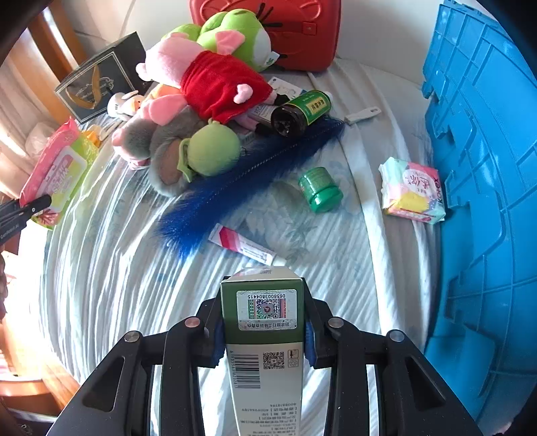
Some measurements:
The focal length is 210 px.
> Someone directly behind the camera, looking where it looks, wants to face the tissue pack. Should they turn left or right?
right
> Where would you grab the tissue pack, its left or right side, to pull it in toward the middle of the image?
left
